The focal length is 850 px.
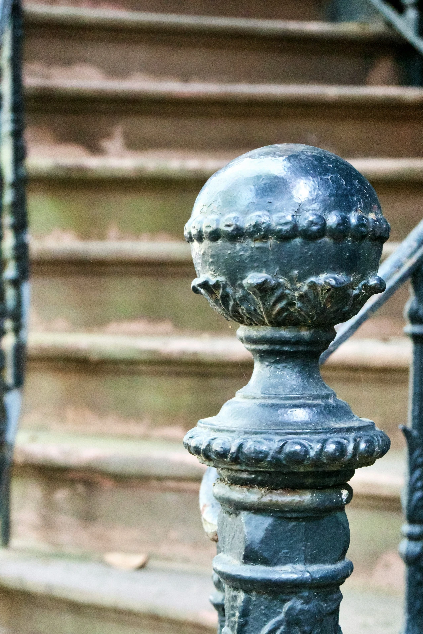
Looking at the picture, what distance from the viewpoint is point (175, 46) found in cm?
287

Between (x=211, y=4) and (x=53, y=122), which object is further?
(x=211, y=4)

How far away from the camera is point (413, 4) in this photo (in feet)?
9.75

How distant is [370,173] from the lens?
2.42 m

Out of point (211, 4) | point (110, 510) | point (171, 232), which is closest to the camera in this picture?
point (110, 510)

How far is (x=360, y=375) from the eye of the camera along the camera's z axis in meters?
2.05

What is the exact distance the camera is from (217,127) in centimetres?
268

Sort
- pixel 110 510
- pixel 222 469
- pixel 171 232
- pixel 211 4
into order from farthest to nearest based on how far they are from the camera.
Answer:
1. pixel 211 4
2. pixel 171 232
3. pixel 110 510
4. pixel 222 469

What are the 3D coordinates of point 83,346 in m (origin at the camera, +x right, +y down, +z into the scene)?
(-0.33, 0.07, 2.16)

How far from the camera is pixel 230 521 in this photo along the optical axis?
81cm

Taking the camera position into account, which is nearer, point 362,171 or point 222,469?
point 222,469

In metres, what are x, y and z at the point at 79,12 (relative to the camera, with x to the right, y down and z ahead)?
(-0.42, -0.96, 2.71)

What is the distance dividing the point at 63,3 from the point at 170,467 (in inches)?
69.9

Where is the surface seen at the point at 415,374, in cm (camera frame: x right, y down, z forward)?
(37, 11, 155)

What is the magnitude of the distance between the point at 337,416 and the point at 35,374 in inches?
61.5

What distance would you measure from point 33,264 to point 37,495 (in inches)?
24.7

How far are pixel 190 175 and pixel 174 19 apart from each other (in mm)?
702

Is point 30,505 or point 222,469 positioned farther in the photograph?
point 30,505

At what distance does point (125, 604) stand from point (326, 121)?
163 centimetres

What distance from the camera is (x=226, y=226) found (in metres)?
0.77

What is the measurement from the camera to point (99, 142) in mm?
2602

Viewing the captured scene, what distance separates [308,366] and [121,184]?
1703 millimetres

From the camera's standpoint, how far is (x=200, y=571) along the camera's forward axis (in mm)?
1962
